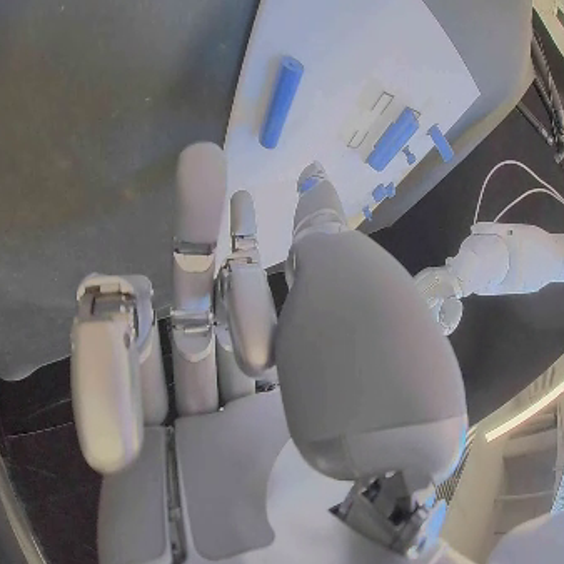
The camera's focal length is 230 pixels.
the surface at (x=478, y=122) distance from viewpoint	31.8 cm
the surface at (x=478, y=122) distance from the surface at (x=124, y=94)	58.8 cm
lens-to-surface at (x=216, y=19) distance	7.2 cm
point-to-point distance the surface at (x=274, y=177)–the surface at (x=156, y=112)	11.8 cm
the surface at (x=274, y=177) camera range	19.8 cm
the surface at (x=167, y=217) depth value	17.7 cm
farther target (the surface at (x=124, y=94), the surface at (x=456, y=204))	the surface at (x=456, y=204)
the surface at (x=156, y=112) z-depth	9.7 cm
